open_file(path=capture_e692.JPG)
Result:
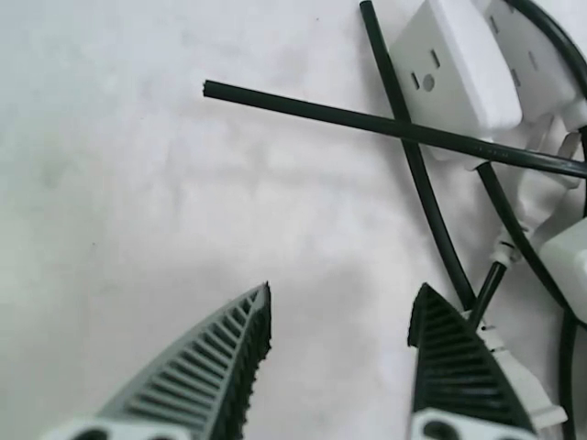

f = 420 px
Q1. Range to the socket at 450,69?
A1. roughly 12.3 cm

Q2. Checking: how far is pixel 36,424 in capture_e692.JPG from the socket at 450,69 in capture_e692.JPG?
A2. roughly 17.0 cm

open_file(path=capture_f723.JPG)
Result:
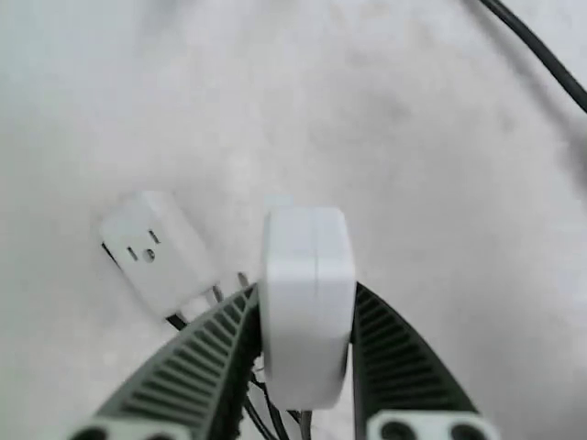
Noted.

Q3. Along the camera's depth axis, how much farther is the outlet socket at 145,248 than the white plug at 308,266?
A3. roughly 6.4 cm

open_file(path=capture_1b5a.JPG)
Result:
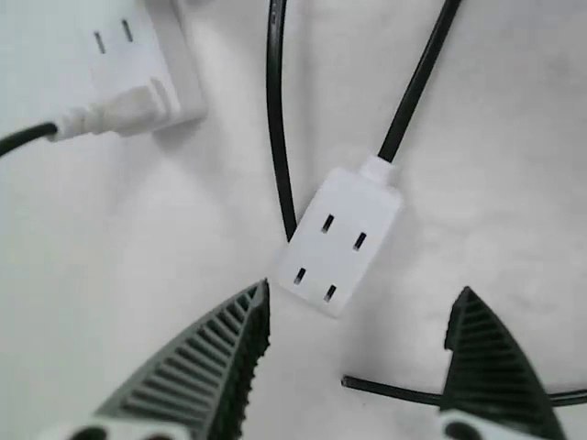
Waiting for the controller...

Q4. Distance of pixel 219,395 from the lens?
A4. roughly 8.6 cm

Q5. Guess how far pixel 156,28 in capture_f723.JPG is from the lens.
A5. roughly 15.0 cm

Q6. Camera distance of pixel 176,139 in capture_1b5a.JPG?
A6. roughly 15.3 cm

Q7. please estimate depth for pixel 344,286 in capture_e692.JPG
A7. roughly 13.4 cm

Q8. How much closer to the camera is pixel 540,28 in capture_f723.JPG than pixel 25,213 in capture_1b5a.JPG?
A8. 3.1 cm

